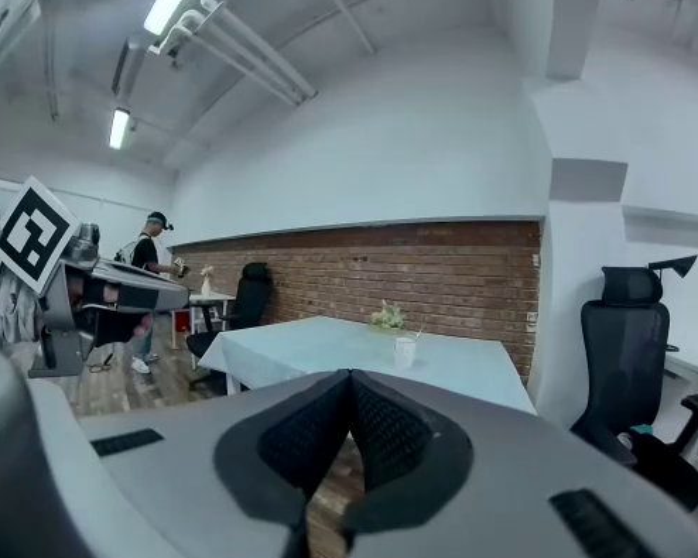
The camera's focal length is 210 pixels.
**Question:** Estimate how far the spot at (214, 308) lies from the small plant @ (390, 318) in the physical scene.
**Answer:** 2015 mm

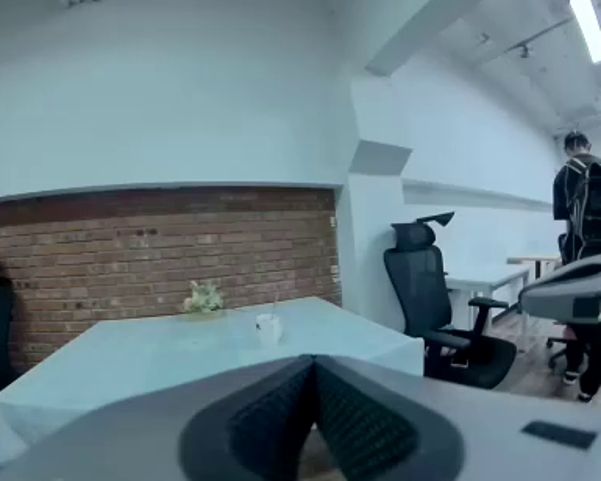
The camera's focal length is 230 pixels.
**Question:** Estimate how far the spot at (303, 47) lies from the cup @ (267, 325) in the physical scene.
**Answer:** 1674 mm

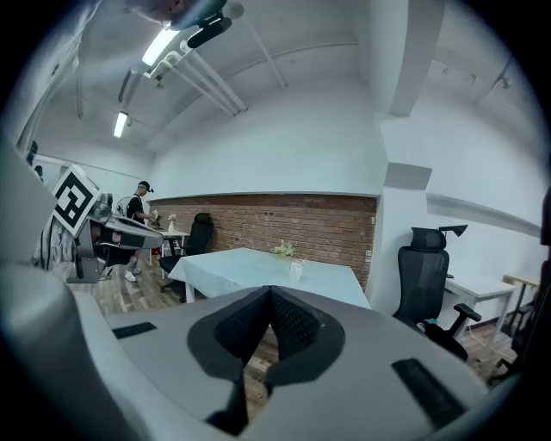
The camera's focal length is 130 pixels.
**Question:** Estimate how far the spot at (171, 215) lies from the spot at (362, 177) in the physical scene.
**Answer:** 2703 mm

